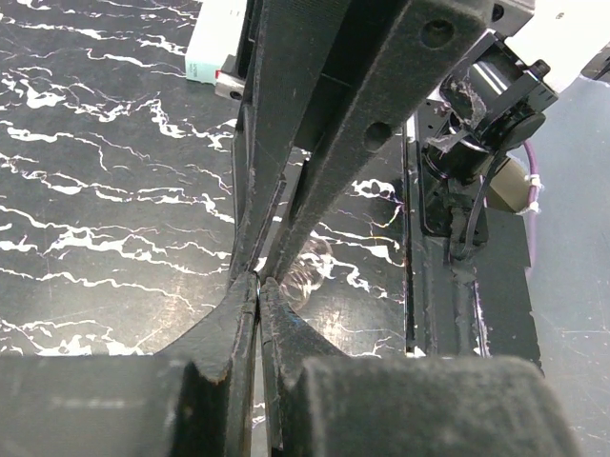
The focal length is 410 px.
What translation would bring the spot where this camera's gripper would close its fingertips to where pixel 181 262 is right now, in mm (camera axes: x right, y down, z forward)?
(-96, 12, 220)

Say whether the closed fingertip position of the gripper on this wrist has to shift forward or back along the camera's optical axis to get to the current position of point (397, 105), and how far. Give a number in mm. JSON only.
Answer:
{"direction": "back", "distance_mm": 25}

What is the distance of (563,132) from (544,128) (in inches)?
1.00

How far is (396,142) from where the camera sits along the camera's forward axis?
500 millimetres

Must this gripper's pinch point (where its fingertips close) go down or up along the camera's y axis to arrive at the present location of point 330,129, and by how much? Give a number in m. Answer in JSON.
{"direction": "up", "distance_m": 0.050}

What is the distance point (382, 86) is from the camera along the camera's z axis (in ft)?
0.390

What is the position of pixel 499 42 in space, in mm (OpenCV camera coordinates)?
(163, -157, 364)

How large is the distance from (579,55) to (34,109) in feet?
1.697

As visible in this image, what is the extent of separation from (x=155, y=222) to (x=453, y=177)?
32.0 centimetres

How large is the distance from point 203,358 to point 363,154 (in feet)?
0.281

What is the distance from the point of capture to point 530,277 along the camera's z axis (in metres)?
0.438

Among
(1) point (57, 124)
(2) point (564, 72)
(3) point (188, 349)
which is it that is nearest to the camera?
(3) point (188, 349)

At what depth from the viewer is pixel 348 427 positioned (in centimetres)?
3.0

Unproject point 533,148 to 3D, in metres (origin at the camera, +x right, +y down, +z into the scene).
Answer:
(0.282, -0.100, 0.540)

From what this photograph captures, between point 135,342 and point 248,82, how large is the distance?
25.4 cm

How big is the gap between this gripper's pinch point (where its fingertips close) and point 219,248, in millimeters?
244

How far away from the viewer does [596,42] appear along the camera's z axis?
0.340m

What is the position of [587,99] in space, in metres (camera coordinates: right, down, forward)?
(0.394, -0.181, 0.616)

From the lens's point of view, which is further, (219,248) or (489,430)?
(219,248)

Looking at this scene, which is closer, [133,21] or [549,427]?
[549,427]

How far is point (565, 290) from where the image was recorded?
439 mm

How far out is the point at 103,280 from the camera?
0.345m

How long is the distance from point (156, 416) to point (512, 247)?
0.481m

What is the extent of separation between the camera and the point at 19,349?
0.303 m

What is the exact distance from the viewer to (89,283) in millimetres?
341

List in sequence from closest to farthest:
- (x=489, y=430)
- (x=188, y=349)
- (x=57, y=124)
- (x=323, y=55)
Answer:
(x=489, y=430)
(x=188, y=349)
(x=323, y=55)
(x=57, y=124)

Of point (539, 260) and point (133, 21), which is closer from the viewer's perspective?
point (539, 260)
